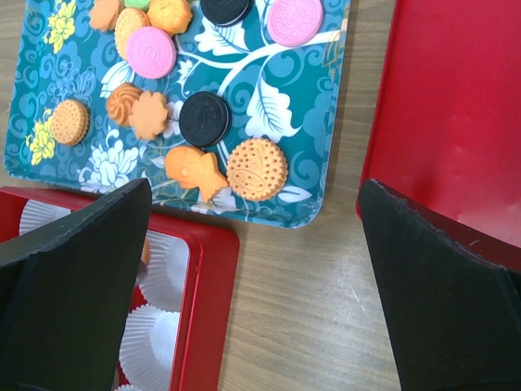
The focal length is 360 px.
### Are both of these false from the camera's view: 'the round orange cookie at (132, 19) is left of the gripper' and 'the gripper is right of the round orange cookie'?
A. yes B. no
B

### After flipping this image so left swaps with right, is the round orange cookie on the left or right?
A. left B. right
B

